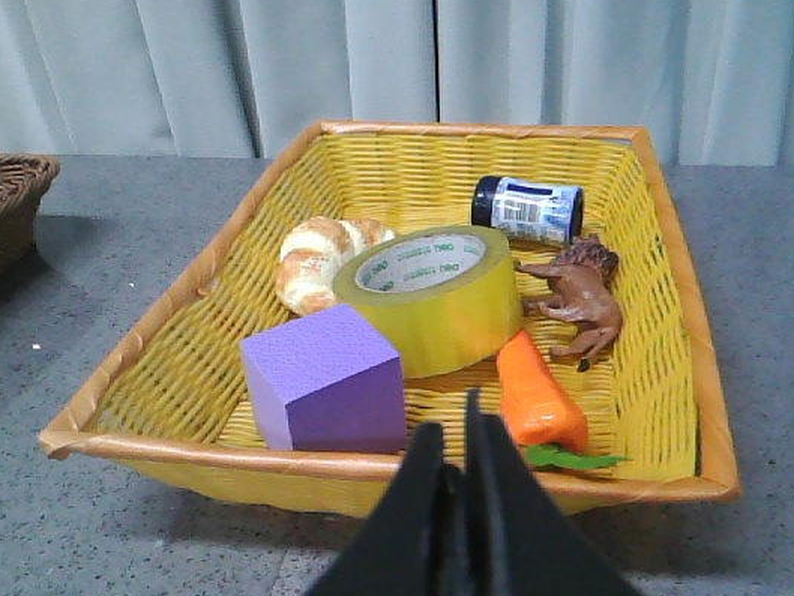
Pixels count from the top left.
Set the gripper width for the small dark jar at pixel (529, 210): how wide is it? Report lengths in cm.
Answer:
4.3 cm
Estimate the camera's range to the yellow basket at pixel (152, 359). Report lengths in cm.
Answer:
It's 38.3 cm away.
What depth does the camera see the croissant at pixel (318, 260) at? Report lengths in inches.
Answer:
Depth: 18.9 in.
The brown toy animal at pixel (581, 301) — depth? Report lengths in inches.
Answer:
That's 18.2 in.
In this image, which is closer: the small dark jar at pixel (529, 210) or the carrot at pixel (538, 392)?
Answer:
I'd say the carrot.
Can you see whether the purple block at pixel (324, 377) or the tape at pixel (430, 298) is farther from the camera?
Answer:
Looks like the tape.
